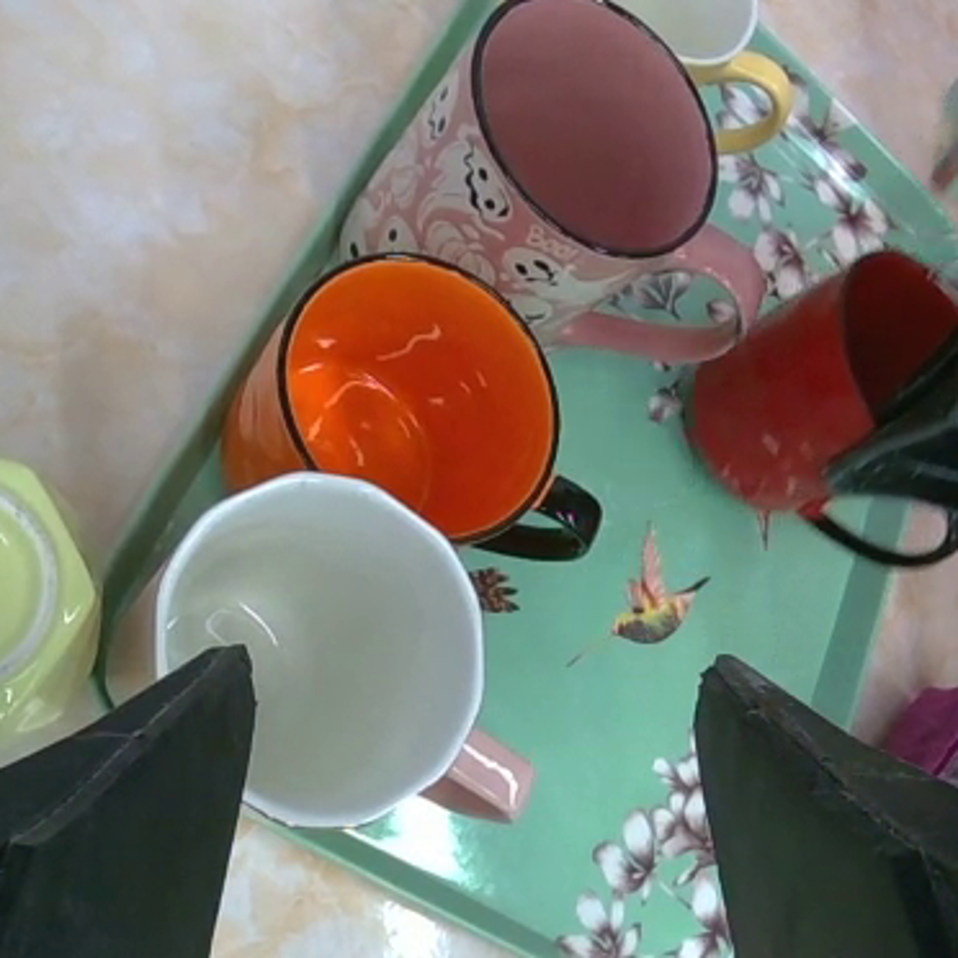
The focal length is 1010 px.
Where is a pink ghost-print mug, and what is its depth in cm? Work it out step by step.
Position in the image: (554, 171)
Opposite edges: (423, 106), (740, 242)
Apparent size = √((740 − 423)² + (242 − 106)²) = 345 px
Physical size ≈ 10.9 cm
Distance from the camera = focal length × physical size / apparent size = 1010 × 10.9 / 345 = 31.9 cm
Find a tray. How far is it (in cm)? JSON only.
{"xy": [593, 887], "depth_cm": 38.9}
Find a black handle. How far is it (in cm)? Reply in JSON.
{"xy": [570, 506], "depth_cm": 32.3}
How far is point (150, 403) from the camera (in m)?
0.343
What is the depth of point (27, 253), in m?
0.332
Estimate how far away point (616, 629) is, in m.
0.413
